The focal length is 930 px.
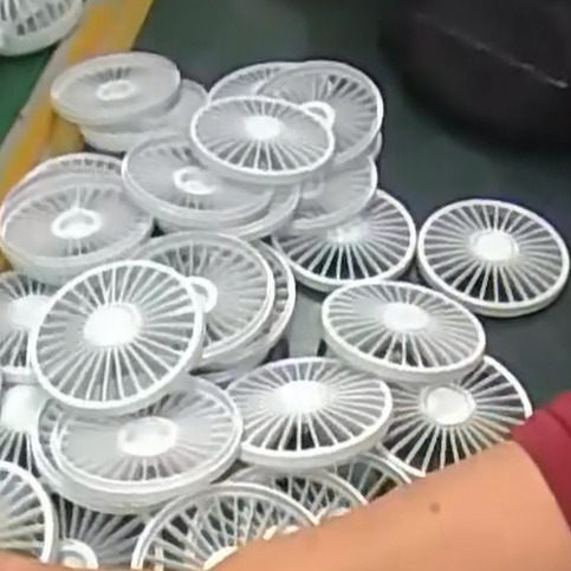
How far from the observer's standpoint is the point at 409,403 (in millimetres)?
478

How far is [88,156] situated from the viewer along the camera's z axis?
0.60 meters

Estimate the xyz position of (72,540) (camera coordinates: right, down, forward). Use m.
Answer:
(-0.099, 0.119, 0.428)

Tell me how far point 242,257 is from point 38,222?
12.6cm

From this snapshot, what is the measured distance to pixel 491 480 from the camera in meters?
0.39

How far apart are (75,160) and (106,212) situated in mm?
60

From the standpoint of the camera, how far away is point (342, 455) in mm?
430

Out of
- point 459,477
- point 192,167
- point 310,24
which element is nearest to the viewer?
point 459,477

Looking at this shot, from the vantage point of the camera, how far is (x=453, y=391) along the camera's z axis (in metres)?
0.49

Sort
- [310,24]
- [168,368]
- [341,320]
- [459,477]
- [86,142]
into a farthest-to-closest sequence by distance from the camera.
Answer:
1. [310,24]
2. [86,142]
3. [341,320]
4. [168,368]
5. [459,477]

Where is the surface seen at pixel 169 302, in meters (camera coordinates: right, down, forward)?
(-0.058, 0.008, 0.460)

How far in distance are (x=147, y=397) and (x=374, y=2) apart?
16.93 inches

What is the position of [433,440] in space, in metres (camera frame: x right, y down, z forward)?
(0.074, 0.078, 0.472)

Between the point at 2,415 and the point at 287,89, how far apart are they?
284mm

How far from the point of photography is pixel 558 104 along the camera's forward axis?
2.040 feet

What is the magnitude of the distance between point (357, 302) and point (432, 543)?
17.6cm

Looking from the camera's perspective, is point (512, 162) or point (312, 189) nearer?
point (312, 189)

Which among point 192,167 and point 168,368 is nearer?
point 168,368

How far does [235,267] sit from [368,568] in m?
0.20

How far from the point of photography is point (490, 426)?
0.48m

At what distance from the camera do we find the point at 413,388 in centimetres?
48.4

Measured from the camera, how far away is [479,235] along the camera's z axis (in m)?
0.56
